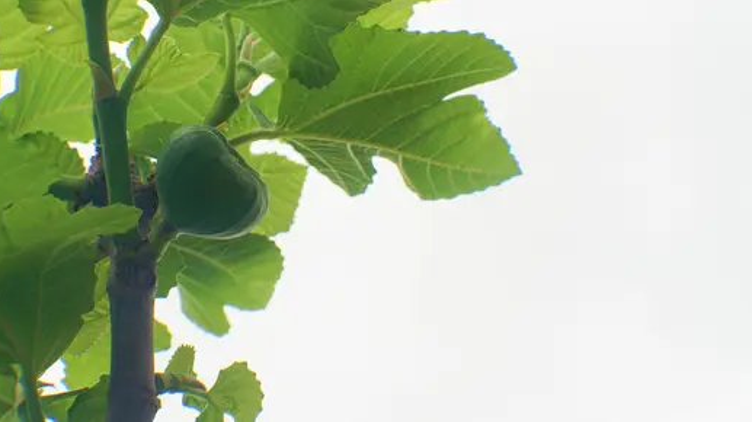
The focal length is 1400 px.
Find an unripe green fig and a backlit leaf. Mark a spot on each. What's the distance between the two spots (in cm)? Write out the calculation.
Unripe green fig: pixel (208, 185), depth ~ 49.8 cm
Backlit leaf: pixel (403, 111), depth ~ 56.0 cm
Gap in the image plane ~ 7.8 cm
Depth gap = 56.0 - 49.8 = 6.2 cm
Distance = sqrt(gap in the image plane**2 + depth gap**2) = sqrt(7.8**2 + 6.2**2) = 10.0 cm
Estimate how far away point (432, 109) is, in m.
0.565
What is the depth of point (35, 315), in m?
0.481
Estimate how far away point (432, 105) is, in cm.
56.4
